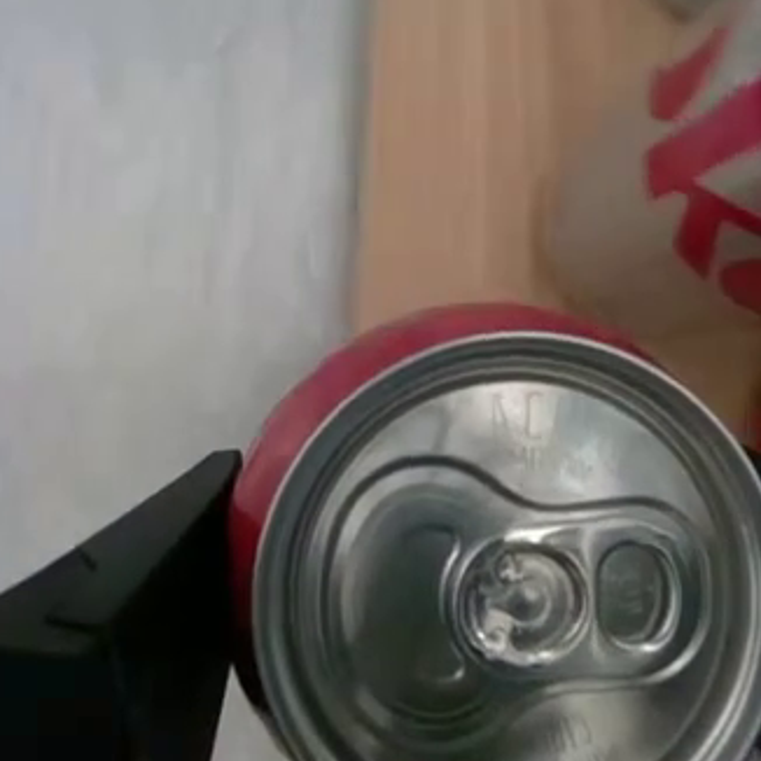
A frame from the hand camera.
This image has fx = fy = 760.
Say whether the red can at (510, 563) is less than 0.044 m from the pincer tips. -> Yep
